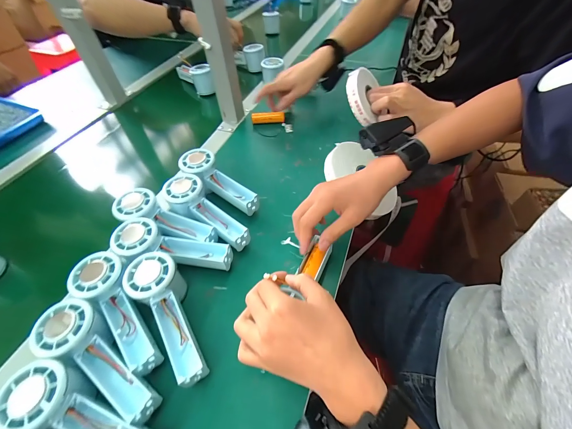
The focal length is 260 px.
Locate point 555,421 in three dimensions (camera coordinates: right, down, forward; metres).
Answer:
(0.229, 0.176, 0.224)

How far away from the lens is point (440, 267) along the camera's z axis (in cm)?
97.8

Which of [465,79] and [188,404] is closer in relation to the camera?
[188,404]

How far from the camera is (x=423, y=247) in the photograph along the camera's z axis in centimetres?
100.0

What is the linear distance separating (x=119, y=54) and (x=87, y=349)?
965 millimetres

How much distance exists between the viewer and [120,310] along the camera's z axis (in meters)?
0.316

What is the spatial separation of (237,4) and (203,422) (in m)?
1.538

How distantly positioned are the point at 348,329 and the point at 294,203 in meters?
0.241

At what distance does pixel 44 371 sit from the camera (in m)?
0.249

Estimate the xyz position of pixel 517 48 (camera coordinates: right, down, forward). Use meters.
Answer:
(0.374, -0.268, 0.426)

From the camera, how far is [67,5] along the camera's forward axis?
1.762 feet

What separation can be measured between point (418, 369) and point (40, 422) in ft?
1.359

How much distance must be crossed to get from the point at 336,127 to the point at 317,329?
48.9 cm

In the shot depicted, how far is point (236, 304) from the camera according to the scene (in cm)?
34.5

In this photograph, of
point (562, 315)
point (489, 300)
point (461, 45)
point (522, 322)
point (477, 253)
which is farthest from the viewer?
point (477, 253)

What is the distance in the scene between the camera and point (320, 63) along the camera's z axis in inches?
20.67

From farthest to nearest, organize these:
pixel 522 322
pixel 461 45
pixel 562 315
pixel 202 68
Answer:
pixel 202 68 → pixel 461 45 → pixel 522 322 → pixel 562 315

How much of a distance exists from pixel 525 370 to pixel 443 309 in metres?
0.132

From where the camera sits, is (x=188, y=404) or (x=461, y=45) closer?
(x=188, y=404)

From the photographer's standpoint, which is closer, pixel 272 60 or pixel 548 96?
pixel 548 96

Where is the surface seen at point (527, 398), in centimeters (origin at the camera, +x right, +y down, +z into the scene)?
(23.4, 17.9, 25.5)

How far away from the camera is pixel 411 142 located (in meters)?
0.332

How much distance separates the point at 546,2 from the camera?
0.387 m
